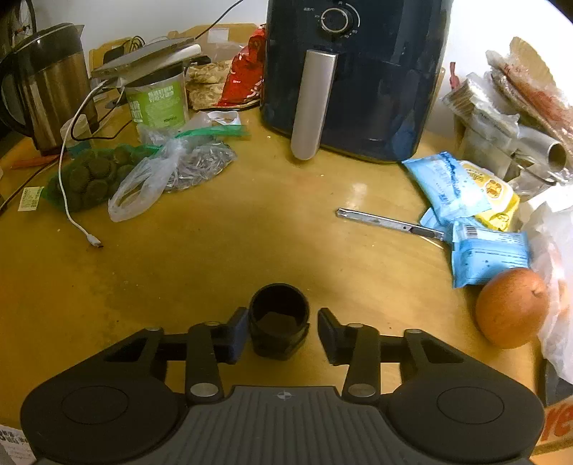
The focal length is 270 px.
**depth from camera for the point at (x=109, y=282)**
approx. 216 mm

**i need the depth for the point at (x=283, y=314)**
approx. 186 mm

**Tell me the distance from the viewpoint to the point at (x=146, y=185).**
approx. 273 mm

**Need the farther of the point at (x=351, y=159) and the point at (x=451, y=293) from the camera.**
the point at (x=351, y=159)

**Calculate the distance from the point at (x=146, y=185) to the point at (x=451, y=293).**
approx. 351 mm

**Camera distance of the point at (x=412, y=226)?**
approx. 275 mm

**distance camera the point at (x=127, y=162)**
approx. 285 mm

